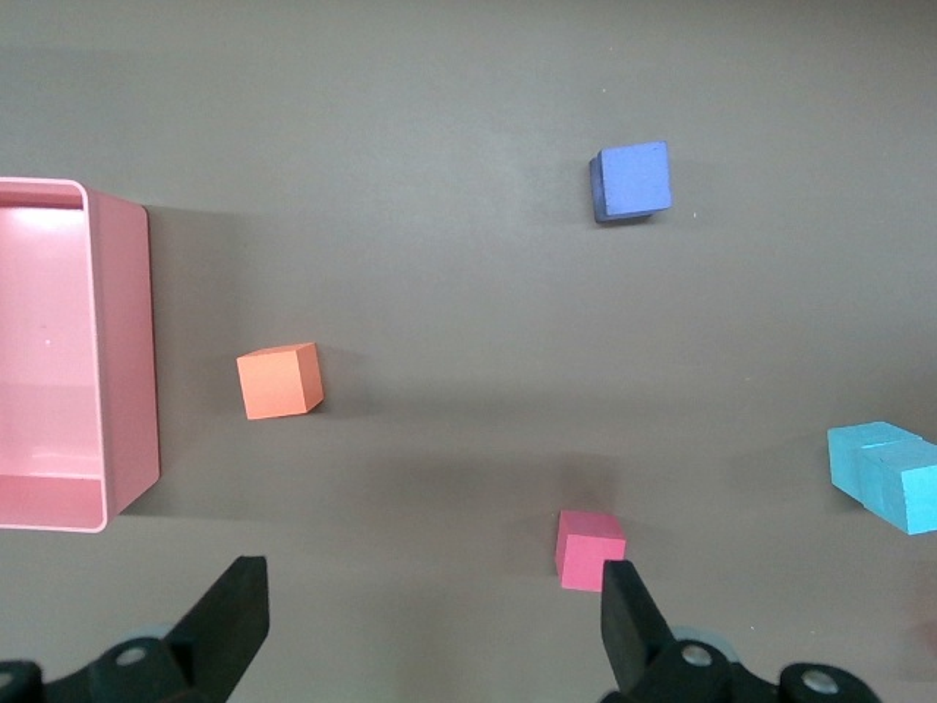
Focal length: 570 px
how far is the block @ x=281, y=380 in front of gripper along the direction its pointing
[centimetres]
Still 38.1 cm.
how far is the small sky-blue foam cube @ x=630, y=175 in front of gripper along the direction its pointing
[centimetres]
Still 35.9 cm.
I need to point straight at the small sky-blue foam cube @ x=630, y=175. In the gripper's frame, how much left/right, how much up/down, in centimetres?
Move the gripper 15.0 cm right and 19.5 cm up.
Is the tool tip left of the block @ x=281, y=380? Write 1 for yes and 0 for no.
0
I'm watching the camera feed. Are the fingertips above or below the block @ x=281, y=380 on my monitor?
The fingertips appear below the block @ x=281, y=380 in the photo.
